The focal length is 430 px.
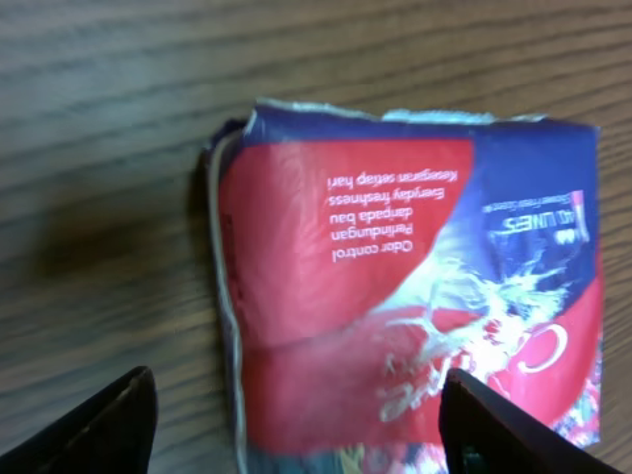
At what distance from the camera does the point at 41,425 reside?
0.12 meters

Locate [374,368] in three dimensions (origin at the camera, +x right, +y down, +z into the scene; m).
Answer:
(0.015, 0.034, 0.111)

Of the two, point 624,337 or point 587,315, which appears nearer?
point 587,315

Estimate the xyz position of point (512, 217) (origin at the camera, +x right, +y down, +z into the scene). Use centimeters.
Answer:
(5.6, -0.5, 12.5)

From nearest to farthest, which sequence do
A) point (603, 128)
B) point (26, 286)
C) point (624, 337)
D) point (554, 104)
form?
point (26, 286), point (554, 104), point (603, 128), point (624, 337)

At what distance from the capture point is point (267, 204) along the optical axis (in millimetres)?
100

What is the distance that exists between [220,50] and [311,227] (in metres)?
0.08

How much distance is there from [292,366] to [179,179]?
71 millimetres

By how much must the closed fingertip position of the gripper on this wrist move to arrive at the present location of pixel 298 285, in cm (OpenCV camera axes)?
(0.0, -2.3, 0.7)

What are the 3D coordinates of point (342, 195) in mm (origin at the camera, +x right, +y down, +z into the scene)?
(6, -10, 104)

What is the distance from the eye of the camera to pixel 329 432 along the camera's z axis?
10.9 centimetres

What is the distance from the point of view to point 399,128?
112 mm

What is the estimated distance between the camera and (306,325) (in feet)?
0.34

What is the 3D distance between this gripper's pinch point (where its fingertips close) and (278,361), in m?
0.01

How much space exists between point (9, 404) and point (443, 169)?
141mm

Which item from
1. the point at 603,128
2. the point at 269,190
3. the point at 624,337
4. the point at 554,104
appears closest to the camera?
the point at 269,190

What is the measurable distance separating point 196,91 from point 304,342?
87 mm

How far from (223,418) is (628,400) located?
261mm

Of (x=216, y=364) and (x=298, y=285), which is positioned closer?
(x=298, y=285)

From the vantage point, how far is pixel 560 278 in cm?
13.6

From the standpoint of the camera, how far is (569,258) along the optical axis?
0.449ft

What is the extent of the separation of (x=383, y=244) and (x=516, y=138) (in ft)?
0.18

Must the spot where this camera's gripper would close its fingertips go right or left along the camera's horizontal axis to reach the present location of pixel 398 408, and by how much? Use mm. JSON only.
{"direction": "right", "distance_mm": 26}

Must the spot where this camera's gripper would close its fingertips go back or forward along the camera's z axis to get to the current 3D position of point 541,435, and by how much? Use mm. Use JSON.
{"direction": "back", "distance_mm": 29}

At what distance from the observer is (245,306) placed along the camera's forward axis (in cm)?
10.6

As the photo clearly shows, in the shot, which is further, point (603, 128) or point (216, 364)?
point (603, 128)

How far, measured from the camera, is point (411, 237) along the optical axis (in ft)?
0.37
